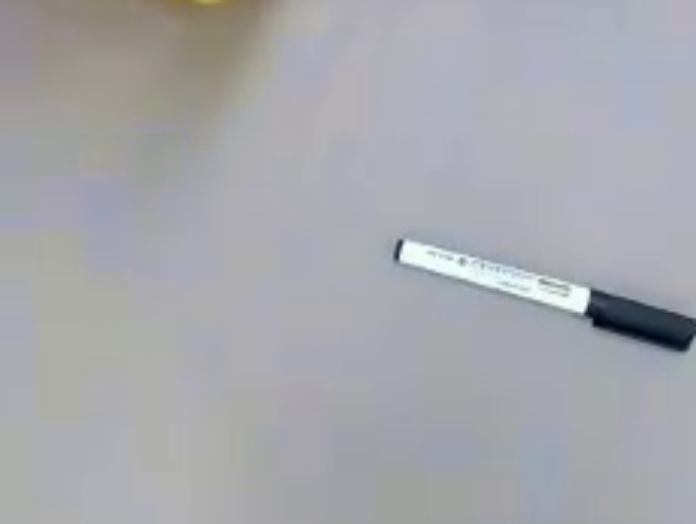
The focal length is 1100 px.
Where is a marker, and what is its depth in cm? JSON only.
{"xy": [624, 316], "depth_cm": 45.5}
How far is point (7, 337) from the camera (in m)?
0.521
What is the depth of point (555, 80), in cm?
47.0
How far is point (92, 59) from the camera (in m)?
0.513
